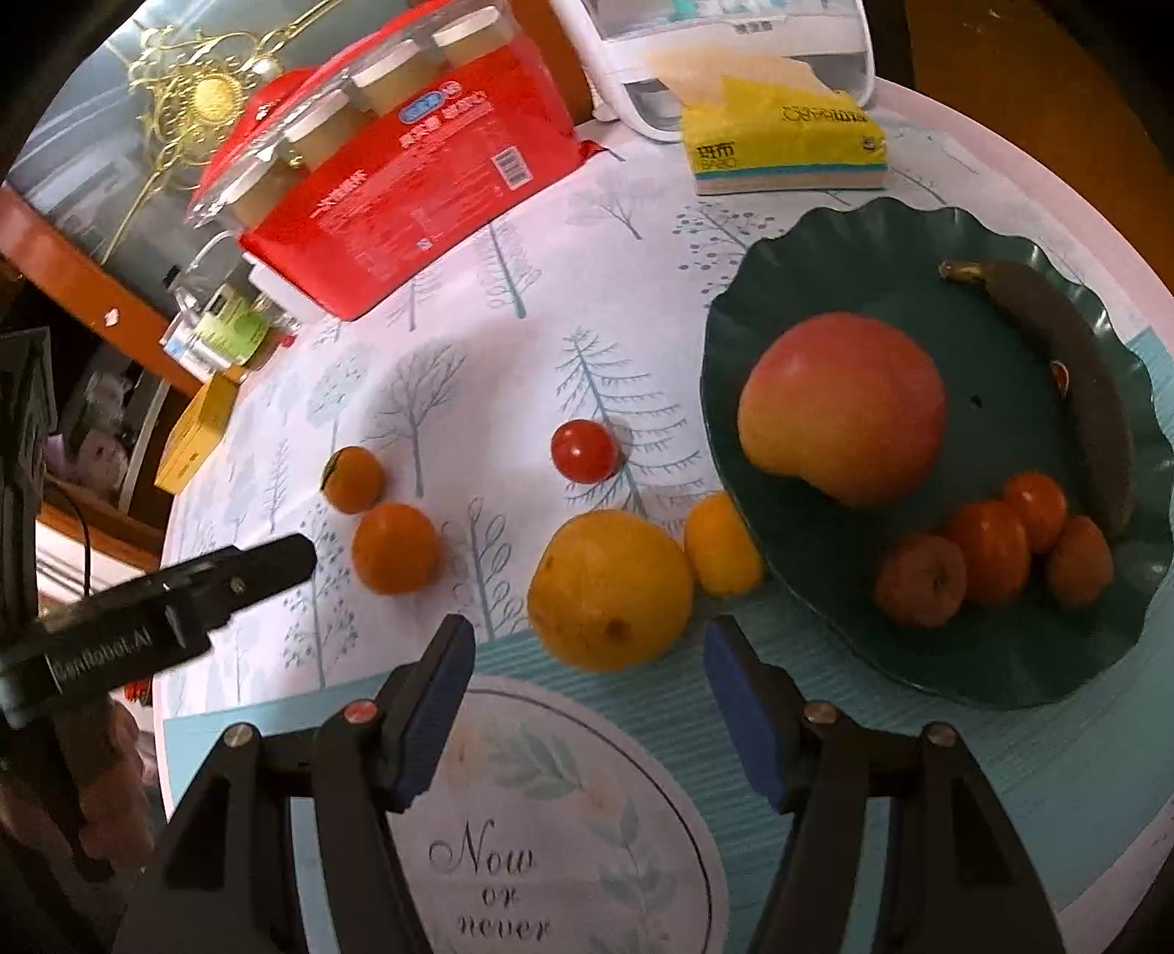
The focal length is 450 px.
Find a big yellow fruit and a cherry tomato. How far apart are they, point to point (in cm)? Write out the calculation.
Big yellow fruit: at (608, 591), depth ≈ 12.5 cm
Cherry tomato: at (585, 450), depth ≈ 17.8 cm
Gap in the image plane ≈ 4.7 cm
Depth gap = 17.8 − 12.5 = 5.3 cm
Distance = √(gap in the image plane² + depth gap²) = √(4.7² + 5.3²) = 7.1 cm
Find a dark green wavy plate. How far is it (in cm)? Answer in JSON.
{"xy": [793, 243], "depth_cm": 17.4}
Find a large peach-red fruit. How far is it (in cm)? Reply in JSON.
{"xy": [843, 408], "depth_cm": 10.1}
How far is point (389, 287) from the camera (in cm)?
34.4
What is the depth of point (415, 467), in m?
0.245
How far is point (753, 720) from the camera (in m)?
0.079
